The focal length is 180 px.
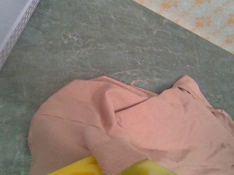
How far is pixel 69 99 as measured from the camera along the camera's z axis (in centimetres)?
30.3

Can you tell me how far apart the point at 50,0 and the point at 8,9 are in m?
0.10

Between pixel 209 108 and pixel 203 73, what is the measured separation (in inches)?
4.79

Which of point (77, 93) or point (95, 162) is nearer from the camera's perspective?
point (95, 162)

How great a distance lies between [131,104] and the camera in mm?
351

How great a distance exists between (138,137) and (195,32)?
0.48m

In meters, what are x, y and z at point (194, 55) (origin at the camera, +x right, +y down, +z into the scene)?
(0.243, -0.101, 0.594)

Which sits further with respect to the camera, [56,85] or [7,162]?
[56,85]

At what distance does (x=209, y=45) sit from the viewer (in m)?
0.66

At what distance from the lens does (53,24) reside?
0.39 meters

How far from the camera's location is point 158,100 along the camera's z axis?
39.2 cm

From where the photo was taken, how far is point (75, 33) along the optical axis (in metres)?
0.41

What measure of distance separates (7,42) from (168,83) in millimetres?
378

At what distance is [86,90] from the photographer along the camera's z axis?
1.074ft

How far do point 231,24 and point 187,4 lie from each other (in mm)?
174

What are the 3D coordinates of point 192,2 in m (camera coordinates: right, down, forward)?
(0.225, -0.254, 0.564)

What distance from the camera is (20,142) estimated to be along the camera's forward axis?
0.28m

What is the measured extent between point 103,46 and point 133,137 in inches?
8.77

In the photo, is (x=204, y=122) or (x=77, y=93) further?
(x=204, y=122)

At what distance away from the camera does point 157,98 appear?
39.2 centimetres

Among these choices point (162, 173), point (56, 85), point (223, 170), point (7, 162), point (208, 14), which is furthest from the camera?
point (208, 14)

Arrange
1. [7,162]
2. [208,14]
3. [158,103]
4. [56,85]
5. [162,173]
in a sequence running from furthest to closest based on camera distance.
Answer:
1. [208,14]
2. [158,103]
3. [56,85]
4. [7,162]
5. [162,173]

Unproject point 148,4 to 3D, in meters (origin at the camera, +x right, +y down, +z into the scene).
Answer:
(0.094, -0.254, 0.570)
